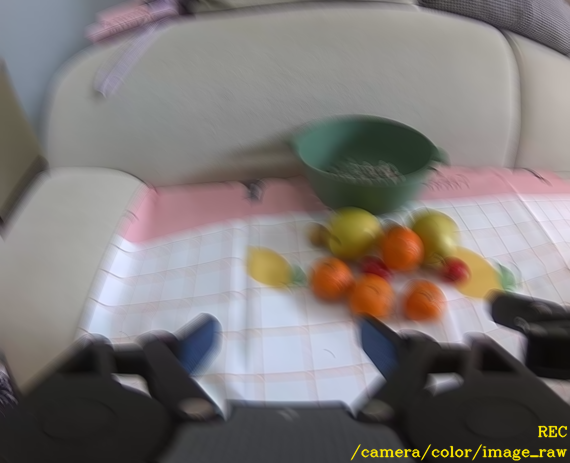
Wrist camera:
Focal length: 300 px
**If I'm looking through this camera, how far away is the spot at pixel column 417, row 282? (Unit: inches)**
Approximately 11.4 in.

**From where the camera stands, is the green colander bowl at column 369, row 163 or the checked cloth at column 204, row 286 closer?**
The checked cloth.

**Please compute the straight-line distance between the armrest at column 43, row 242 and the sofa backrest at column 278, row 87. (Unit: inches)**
Approximately 17.1 in.

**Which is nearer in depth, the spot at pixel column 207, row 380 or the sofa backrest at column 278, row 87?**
The spot at pixel column 207, row 380.

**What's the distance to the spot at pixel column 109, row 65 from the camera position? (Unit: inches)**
Approximately 15.7 in.

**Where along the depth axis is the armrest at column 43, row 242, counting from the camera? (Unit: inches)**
Approximately 13.8 in.

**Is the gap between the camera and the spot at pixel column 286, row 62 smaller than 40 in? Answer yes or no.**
Yes.

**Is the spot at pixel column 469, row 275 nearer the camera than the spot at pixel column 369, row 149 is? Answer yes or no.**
Yes.

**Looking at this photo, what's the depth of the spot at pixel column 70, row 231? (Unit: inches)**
Approximately 14.8 in.

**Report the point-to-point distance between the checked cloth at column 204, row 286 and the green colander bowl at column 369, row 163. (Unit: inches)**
Approximately 12.7 in.

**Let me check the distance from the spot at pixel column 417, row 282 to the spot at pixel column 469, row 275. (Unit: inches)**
Approximately 3.6 in.

